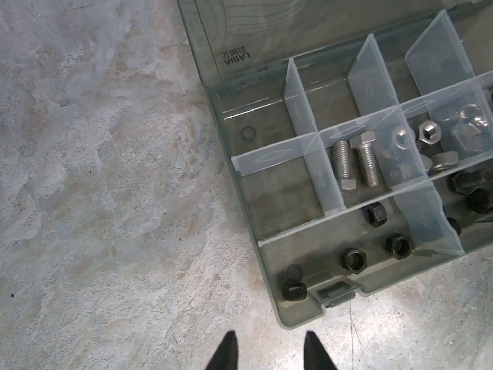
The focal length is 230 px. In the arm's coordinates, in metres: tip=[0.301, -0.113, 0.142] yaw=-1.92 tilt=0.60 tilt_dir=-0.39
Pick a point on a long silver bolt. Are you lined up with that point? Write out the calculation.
Long silver bolt: at (361, 142)
Going straight down, the gripper lands at: (265, 293)
Error right in the image ≈ 0.095 m
Error up in the image ≈ 0.126 m
Image right, in the arm's axes = (cos(yaw), sin(yaw)) = (cos(-1.92), sin(-1.92)) = (-0.342, -0.940)
Image up, in the arm's axes = (-sin(yaw), cos(yaw)) = (0.940, -0.342)
Move = error right × image right + error up × image up = 0.095 × (-0.342, -0.940) + 0.126 × (0.940, -0.342) = (0.086, -0.132) m
Target = tip + move = (0.301, -0.113) + (0.086, -0.132) = (0.387, -0.245) m
Length of the move = √(0.086² + (-0.132)²) = 0.158 m
Lined up (within 0.02 m)? 0.158 ≥ 0.02, so no
